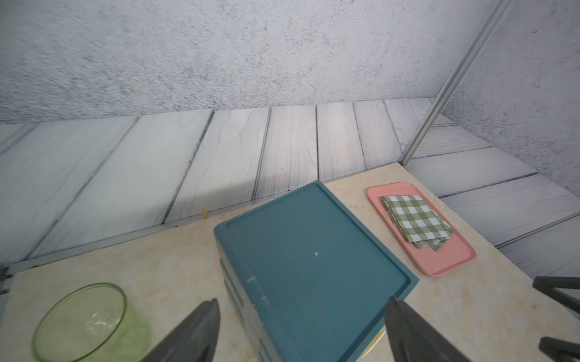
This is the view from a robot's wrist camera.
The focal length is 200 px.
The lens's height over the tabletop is 18 in.
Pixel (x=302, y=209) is 8 in above the tabletop.
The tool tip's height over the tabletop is 14 in.
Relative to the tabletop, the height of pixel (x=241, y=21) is 15 in.
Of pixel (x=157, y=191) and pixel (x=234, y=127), pixel (x=157, y=191) is lower.
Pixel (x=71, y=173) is 6 in above the tabletop.
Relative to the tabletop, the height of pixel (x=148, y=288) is 0 in.
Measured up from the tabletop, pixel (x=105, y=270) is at 0 in.
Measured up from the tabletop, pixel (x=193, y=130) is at 8 in.
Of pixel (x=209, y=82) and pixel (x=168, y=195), pixel (x=209, y=82) is higher.
